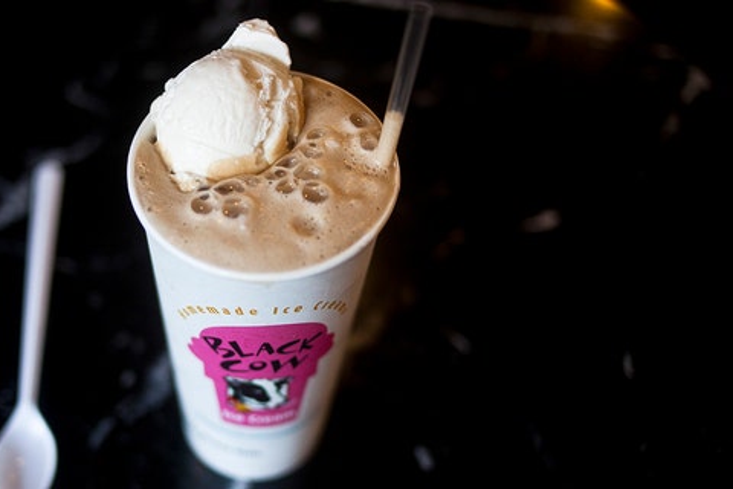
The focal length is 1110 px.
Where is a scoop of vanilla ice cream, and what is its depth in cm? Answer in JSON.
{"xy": [229, 109], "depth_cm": 34.4}
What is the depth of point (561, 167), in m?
0.557
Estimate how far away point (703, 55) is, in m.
0.569
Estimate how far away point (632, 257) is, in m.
0.514
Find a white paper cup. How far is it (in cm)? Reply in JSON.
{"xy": [255, 349], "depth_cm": 36.7}
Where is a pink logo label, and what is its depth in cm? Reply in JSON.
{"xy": [261, 369], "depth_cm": 37.9}
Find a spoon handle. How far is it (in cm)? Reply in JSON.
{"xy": [38, 271], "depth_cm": 48.9}
